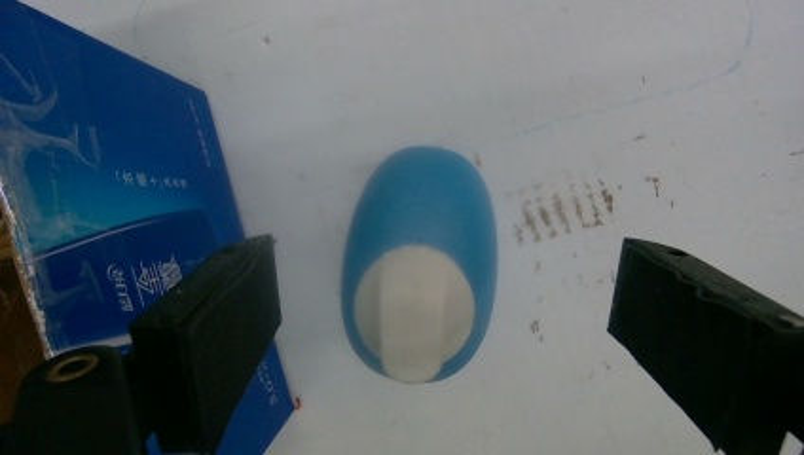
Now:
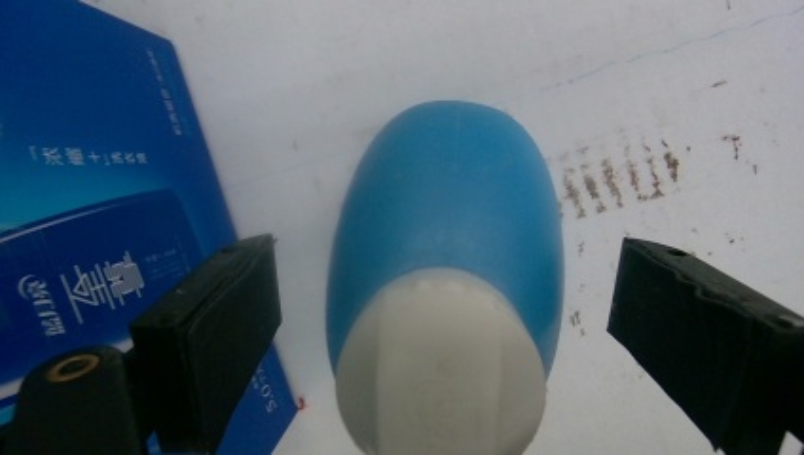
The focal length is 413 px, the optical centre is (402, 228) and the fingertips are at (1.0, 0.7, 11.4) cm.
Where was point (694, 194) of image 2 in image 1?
[627, 223]
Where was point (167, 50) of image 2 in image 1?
[202, 98]
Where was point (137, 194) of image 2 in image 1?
[180, 211]
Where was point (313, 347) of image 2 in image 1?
[310, 351]
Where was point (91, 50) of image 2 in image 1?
[152, 99]
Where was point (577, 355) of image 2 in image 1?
[536, 358]
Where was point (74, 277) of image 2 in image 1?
[139, 270]
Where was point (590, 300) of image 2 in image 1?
[547, 310]
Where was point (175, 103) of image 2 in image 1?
[207, 140]
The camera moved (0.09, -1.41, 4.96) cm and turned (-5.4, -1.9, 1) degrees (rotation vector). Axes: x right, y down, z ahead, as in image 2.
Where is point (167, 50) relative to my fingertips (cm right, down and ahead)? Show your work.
In image 1: (202, 98)
Lens distortion: small
Without the rotation = (202, 98) rotated by (5.4, 1.9, -1) degrees = (210, 60)
Parallax in x = 210 - 167 = 43 px
Pixels from centre = 210 - 402 = -192 px
Depth = (focal length * move right - pixels from centre * move ahead) / parallax = (413 * 0.09 - (-192) * 4.96) / 43 = (37.17 - (-952.32)) / 43 = 989.49 / 43 = 23.0 cm
Right of the camera = (x - centre x) * depth / focal length = (167 - 402) * 23.0 / 413 = -13.1 cm
Down from the camera = (y - centre y) * depth / focal length = (50 - 228) * 23.0 / 413 = -9.9 cm
Offset = (right, down, depth) - fingertips = (-13.1, -9.9, 23.0) - (1.0, 0.7, 11.4) = (-14.1, -10.6, 11.6) cm
Between the fingers? no
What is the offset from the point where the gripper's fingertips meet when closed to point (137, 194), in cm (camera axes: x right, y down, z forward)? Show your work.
In image 1: (180, 211)
Lens distortion: small
Without the rotation = (180, 211) rotated by (5.4, 1.9, -1) degrees = (195, 176)
Parallax in x = 195 - 137 = 58 px
Pixels from centre = 195 - 402 = -207 px
Depth = (focal length * move right - pixels from centre * move ahead) / parallax = (413 * 0.09 - (-207) * 4.96) / 58 = (37.17 - (-1026.72)) / 58 = 1063.89 / 58 = 18.3 cm
Right of the camera = (x - centre x) * depth / focal length = (137 - 402) * 18.3 / 413 = -11.7 cm
Down from the camera = (y - centre y) * depth / focal length = (194 - 228) * 18.3 / 413 = -1.5 cm
Offset = (right, down, depth) - fingertips = (-11.7, -1.5, 18.3) - (1.0, 0.7, 11.4) = (-12.7, -2.2, 6.9) cm
Between the fingers? no
